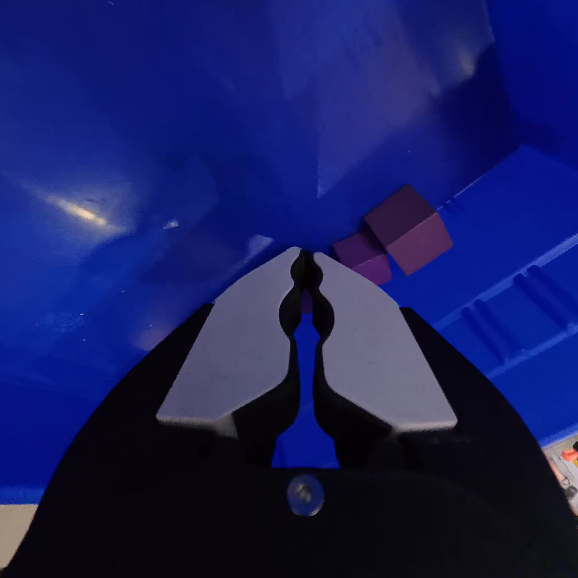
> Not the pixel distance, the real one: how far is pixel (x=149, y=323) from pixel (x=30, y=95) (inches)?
4.2in
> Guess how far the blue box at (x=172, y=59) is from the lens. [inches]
3.6in
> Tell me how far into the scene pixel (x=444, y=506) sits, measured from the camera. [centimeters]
5.0cm
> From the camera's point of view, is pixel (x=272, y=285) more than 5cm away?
yes
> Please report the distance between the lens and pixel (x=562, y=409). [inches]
4.0in
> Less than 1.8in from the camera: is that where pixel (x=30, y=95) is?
no
